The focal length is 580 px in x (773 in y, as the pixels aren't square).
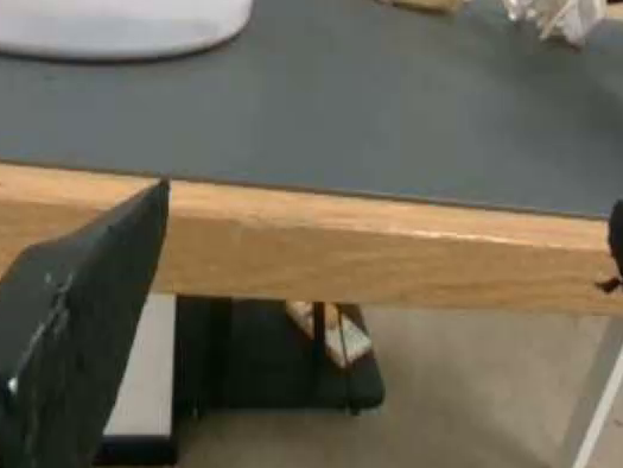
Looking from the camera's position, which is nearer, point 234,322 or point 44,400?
point 44,400

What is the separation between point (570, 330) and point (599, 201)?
5.039 feet

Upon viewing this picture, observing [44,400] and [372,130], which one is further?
[372,130]

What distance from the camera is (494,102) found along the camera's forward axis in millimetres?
304

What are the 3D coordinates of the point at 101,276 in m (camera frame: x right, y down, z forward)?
(-0.036, 0.005, 0.100)

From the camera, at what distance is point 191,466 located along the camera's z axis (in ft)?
3.61

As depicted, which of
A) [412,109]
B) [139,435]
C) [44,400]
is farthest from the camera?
[139,435]

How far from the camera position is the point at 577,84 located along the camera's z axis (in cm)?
36.8

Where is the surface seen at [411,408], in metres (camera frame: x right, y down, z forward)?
(0.229, 0.295, 1.297)

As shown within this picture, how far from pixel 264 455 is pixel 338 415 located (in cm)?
19.0

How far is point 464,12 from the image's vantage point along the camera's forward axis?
470 millimetres

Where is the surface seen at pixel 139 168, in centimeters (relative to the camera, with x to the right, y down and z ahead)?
(-5.5, -1.6, 18.7)

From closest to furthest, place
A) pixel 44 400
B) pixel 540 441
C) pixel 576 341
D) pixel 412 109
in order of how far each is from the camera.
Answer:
pixel 44 400 < pixel 412 109 < pixel 540 441 < pixel 576 341

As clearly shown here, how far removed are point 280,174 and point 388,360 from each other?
1.24m

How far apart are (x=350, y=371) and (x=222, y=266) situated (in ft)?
3.60

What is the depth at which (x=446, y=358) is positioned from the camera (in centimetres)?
144.6

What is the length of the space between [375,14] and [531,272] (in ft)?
0.77

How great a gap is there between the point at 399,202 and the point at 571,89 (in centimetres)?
20.9

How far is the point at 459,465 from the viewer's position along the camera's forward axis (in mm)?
1201

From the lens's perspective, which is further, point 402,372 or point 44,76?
point 402,372

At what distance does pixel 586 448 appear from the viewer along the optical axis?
3.777ft

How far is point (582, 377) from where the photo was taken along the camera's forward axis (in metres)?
1.48

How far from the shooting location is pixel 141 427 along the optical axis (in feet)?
3.54
